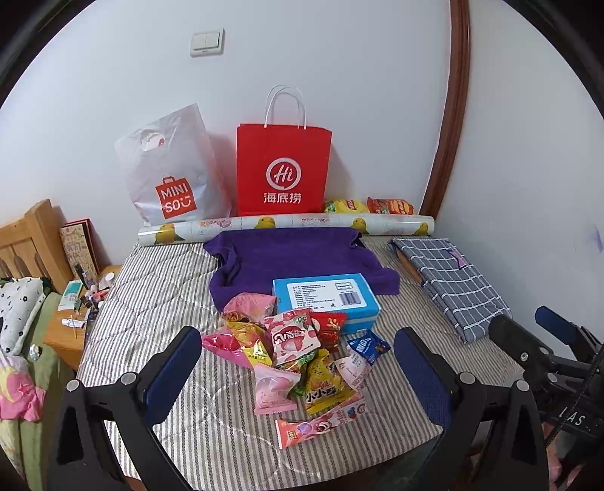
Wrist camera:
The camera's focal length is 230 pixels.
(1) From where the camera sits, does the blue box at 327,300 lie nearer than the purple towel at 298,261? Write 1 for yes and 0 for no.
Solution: 1
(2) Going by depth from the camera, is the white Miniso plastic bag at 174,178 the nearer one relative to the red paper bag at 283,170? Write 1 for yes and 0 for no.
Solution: 1
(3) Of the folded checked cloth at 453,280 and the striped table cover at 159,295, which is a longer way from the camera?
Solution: The folded checked cloth lies farther out.
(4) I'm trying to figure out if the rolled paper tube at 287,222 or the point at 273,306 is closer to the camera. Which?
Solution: The point at 273,306, it seems.
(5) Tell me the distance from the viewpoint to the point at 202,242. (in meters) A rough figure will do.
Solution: 0.54 meters.
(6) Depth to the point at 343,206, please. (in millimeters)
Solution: The camera is 668 millimeters from the point at 343,206.
